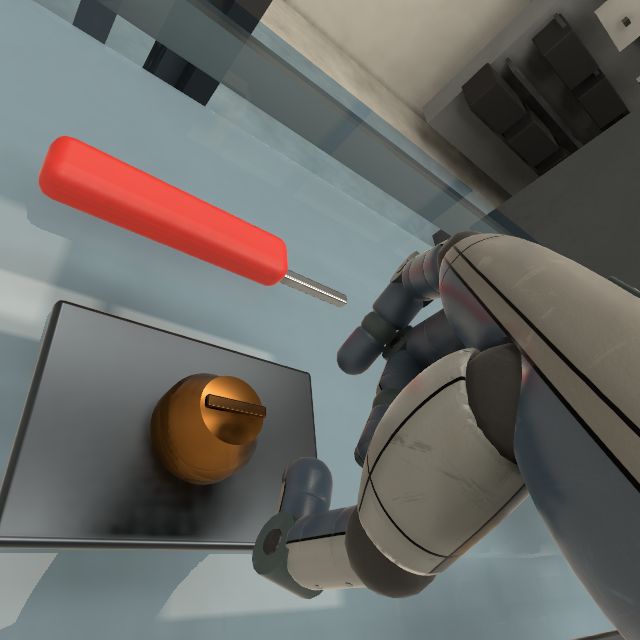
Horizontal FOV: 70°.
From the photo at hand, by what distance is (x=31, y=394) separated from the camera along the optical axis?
159mm

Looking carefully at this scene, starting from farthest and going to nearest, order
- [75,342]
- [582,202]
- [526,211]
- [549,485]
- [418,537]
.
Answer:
1. [526,211]
2. [582,202]
3. [75,342]
4. [418,537]
5. [549,485]

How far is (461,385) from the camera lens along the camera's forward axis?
8.1 centimetres

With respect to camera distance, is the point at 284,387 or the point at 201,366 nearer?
the point at 201,366

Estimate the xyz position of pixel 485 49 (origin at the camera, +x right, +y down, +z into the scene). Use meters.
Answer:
(1.159, -1.894, 3.197)

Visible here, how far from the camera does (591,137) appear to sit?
3.69m

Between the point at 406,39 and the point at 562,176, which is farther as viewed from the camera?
the point at 406,39

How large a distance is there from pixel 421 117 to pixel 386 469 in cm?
435.4

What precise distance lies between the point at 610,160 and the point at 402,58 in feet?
6.55

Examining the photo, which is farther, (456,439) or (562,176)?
(562,176)

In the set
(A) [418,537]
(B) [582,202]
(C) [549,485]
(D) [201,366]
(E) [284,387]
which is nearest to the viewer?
(C) [549,485]

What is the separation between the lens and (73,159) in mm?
200

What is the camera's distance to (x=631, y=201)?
2039mm

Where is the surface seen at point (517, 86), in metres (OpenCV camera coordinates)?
(1.413, -1.671, 3.266)

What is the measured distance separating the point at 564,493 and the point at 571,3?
3745 millimetres

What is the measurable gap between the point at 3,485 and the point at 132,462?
1.56 inches

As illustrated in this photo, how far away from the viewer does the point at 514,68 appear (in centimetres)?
299.8

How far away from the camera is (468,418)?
7.9 cm

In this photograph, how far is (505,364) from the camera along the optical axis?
7.9cm

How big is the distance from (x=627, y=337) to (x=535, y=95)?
12.281ft

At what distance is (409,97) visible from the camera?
3800 mm

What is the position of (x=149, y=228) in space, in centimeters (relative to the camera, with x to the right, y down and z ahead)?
(-8.3, -4.5, 22.2)

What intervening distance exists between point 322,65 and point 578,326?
11.155 feet
